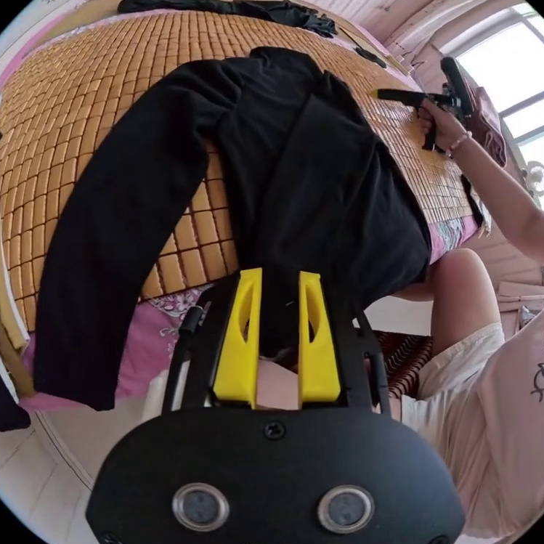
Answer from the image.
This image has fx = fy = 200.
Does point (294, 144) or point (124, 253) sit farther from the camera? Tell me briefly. In this photo, of point (294, 144) and point (124, 253), the more distant one is point (294, 144).
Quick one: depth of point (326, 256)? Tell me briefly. The depth of point (326, 256) is 33 cm.
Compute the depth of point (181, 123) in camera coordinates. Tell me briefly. Along the camera's viewing axis, point (181, 123) is 24 cm out.
